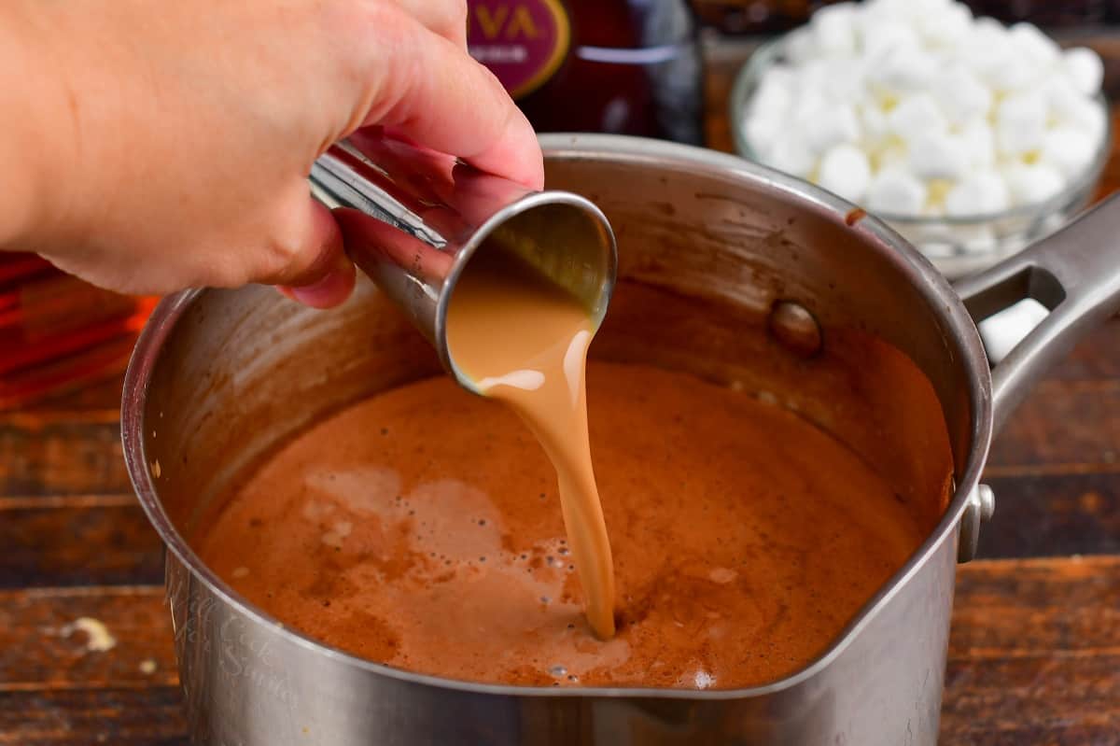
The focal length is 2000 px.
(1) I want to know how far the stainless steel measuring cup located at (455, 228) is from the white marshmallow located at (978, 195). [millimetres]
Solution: It comes to 220 mm.
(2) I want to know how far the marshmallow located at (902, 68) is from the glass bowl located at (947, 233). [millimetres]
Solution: It comes to 52 mm.
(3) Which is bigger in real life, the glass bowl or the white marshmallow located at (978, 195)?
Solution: The glass bowl.
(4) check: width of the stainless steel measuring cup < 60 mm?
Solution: Yep.
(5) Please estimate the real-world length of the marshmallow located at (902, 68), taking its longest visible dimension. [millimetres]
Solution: Maybe 19 mm.
